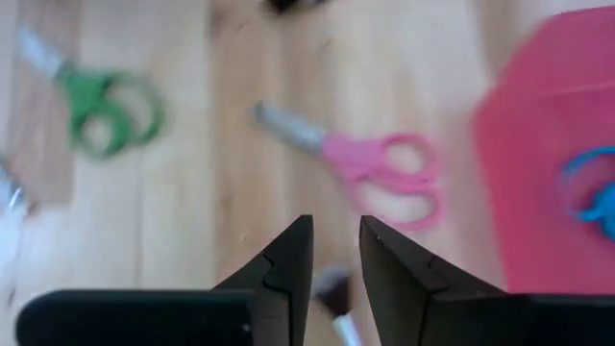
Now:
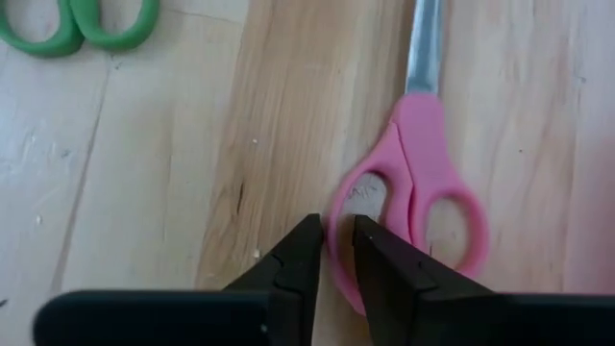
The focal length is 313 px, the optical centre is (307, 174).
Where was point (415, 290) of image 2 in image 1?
on the gripper
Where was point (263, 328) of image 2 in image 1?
on the gripper
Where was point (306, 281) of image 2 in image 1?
on the gripper
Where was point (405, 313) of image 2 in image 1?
on the gripper
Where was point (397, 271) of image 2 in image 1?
on the gripper
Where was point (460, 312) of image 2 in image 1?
on the gripper
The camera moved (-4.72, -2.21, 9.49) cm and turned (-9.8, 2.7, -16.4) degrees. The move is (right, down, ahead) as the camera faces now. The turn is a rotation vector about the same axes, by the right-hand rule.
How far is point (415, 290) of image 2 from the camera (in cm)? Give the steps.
In image 1: it moves with the camera, so can't triangulate
Estimated depth ≈ 6.0 cm
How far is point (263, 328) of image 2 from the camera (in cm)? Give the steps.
In image 1: it moves with the camera, so can't triangulate
Estimated depth ≈ 3.6 cm
